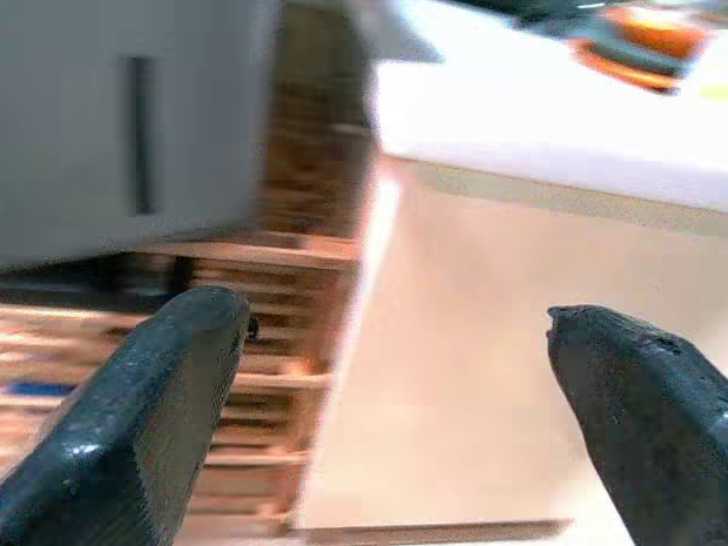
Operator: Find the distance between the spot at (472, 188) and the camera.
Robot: Approx. 36.7cm.
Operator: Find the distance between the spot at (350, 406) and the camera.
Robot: Approx. 55.0cm.
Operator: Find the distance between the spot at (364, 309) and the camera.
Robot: Approx. 44.0cm.
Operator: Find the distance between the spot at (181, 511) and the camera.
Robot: Approx. 7.7cm.
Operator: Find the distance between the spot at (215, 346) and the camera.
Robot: Approx. 8.2cm.
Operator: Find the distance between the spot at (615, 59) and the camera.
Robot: Approx. 56.6cm.
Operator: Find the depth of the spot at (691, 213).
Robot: Approx. 41.2cm.
